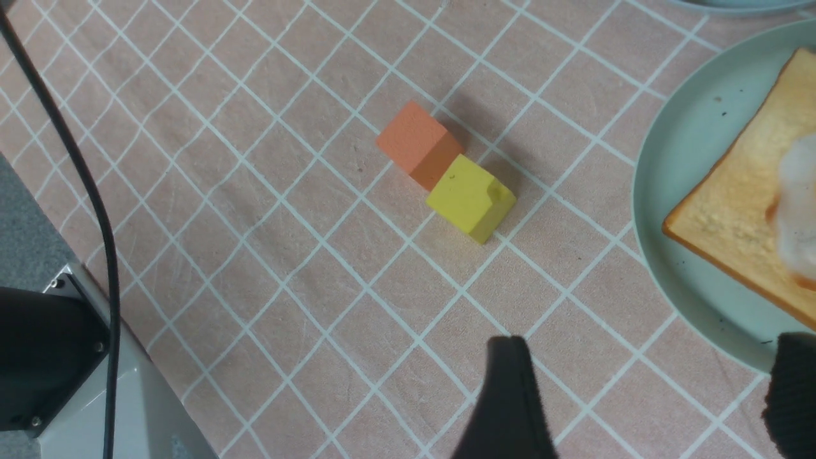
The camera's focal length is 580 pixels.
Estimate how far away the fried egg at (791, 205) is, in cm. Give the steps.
Actual span ≈ 6.3 cm
Edge pixels: (791, 146), (791, 273)
Span in the image = 273 − 146 = 127 px
Distance = focal length × actual span ÷ span in the image = 580 × 6.3 ÷ 127 = 28.8 cm
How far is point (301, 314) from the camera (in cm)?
38.7
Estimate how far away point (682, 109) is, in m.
0.321
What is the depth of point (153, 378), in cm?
41.8
